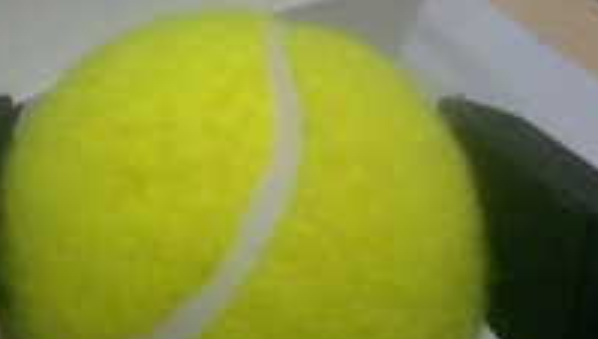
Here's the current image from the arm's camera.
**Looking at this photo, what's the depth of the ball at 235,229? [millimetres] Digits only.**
68

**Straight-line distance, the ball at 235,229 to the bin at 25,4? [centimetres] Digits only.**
22.3

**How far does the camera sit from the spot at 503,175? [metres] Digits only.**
0.087

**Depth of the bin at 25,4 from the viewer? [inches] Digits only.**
9.8

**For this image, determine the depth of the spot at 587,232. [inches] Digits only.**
3.0

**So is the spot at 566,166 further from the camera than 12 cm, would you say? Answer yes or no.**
No

